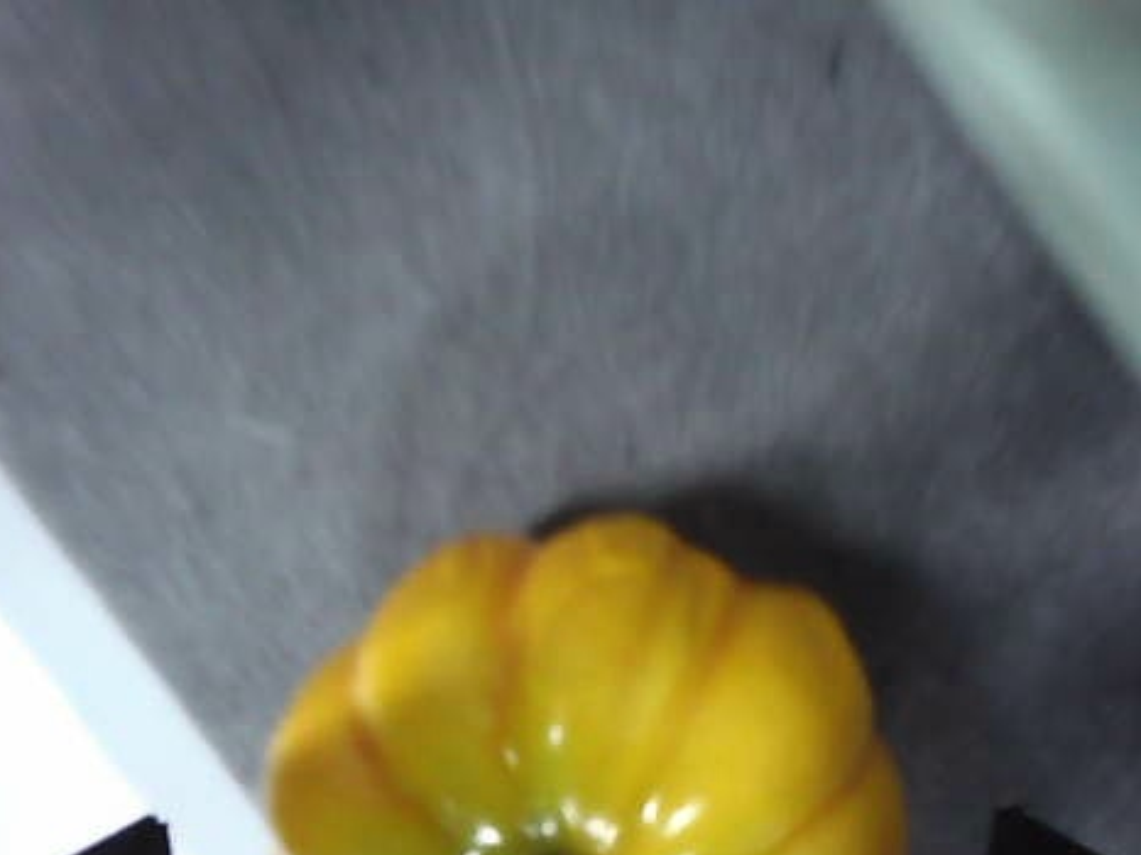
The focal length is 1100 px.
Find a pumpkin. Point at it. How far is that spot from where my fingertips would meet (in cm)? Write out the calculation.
Where the fingertips would meet: pixel (586, 850), depth ≈ 12.3 cm
Pumpkin: pixel (598, 846), depth ≈ 11.7 cm
Forward = object depth - fingertip depth = 11.7 - 12.3 = -0.6 cm
Right of the fingertips ≈ 0.1 cm
Down from the fingertips ≈ -0.2 cm
Distance = √(forward² + right² + down²) = √((-0.6)² + 0.1² + (-0.2)²) = 0.6 cm
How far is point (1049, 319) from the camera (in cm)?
14.8
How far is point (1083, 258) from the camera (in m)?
0.145
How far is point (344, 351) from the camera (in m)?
0.169
